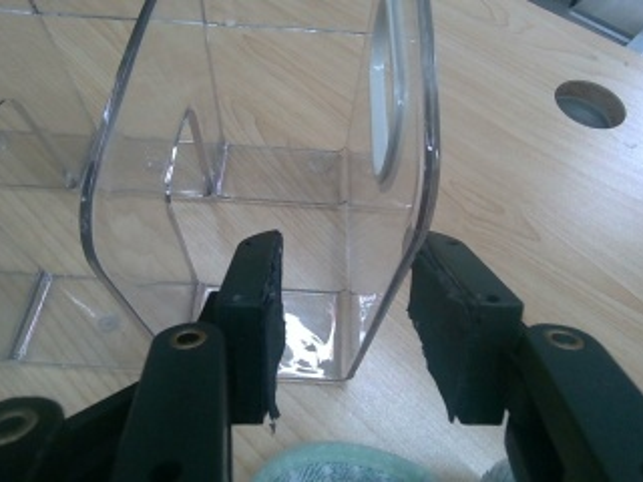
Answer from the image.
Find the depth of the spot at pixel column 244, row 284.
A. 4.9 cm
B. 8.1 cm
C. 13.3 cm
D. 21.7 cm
B
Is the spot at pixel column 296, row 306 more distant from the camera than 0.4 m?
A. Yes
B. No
B
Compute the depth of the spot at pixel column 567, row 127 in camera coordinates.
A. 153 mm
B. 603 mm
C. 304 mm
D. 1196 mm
C
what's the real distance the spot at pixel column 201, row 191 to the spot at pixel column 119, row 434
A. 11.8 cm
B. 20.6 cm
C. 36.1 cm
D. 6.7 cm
B
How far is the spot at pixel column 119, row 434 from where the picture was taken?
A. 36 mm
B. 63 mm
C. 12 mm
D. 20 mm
B
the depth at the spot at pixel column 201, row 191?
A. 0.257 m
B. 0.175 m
A
